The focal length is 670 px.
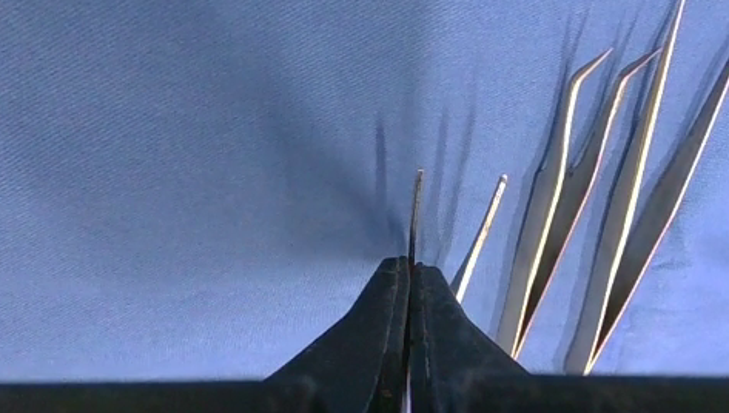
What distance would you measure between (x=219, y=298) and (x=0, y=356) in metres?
0.049

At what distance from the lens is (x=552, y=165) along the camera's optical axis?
0.472ft

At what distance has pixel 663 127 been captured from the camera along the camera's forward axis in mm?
145

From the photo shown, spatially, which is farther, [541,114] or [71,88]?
[541,114]

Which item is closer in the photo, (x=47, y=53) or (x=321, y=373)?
(x=321, y=373)

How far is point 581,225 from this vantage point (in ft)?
0.535

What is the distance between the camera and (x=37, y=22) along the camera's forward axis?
10.2cm

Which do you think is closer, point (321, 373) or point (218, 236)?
point (321, 373)

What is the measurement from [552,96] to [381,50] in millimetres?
39

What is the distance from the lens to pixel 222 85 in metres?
0.116

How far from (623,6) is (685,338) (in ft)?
0.457

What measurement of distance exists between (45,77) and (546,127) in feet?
0.309

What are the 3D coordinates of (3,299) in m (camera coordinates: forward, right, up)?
(0.140, -0.072, -0.019)

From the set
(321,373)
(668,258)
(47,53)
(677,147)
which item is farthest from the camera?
(668,258)

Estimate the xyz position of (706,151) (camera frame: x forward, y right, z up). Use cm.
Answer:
(15.5, 8.3, 1.3)

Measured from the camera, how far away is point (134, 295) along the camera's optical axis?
0.147m

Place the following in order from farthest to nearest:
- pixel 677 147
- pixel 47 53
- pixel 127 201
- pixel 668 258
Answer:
pixel 668 258
pixel 677 147
pixel 127 201
pixel 47 53

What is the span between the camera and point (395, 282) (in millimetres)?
128

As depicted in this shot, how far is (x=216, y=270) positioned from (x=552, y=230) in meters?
0.079

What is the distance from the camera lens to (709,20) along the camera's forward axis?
0.418ft

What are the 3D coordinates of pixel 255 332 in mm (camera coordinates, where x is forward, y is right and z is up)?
(165, -26, -31)

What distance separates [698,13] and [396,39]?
6.2cm

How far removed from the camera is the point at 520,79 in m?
0.128
